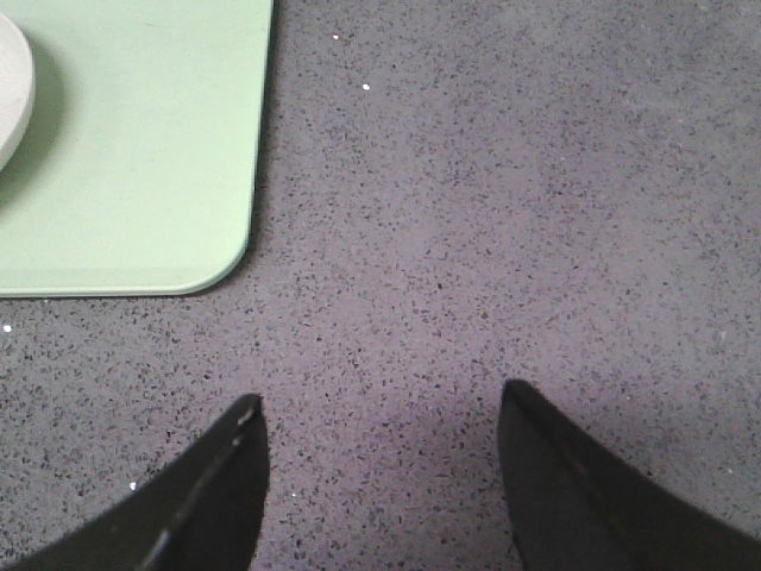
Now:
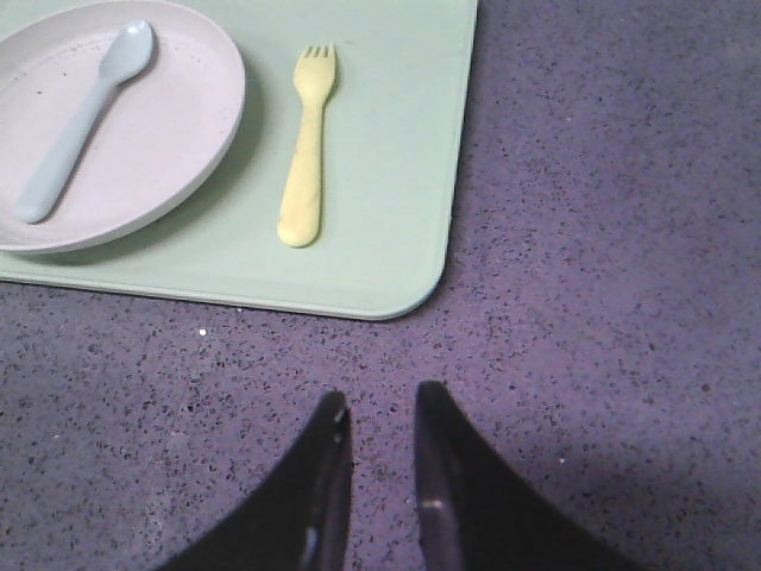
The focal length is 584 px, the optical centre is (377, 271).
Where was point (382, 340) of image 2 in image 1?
[194, 313]
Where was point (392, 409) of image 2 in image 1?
[206, 376]
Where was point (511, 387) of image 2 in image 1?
[318, 339]
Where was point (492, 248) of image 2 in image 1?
[299, 213]
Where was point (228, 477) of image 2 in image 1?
[43, 466]
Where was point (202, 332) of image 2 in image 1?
[7, 328]
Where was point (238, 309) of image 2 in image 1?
[44, 301]
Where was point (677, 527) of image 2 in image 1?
[461, 439]
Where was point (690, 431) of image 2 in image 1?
[472, 355]
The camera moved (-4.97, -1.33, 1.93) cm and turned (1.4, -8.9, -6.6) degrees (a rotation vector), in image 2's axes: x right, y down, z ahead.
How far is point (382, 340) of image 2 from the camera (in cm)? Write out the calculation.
In image 1: (194, 313)
Lens distortion: small
Corrected for the turn = (194, 313) rotated by (-1.4, 8.9, 6.6) degrees = (285, 310)
Parallax in x = 285 - 382 = -97 px
Pixels from centre = 285 - 377 = -92 px
Depth = (focal length × move right - pixels from centre × move ahead) / parallax = (584 × (-4.97) - (-92) × 1.93) / (-97) = (-2902.48 - (-177.56)) / (-97) = -2724.92 / (-97) = 28.1 cm
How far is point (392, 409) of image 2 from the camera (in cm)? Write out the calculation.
In image 1: (206, 376)
Lens distortion: small
Corrected for the turn = (206, 376) rotated by (-1.4, 8.9, 6.6) degrees = (289, 372)
Parallax in x = 289 - 392 = -103 px
Pixels from centre = 289 - 377 = -88 px
Depth = (focal length × move right - pixels from centre × move ahead) / parallax = (584 × (-4.97) - (-88) × 1.93) / (-103) = (-2902.48 - (-169.84)) / (-103) = -2732.64 / (-103) = 26.5 cm
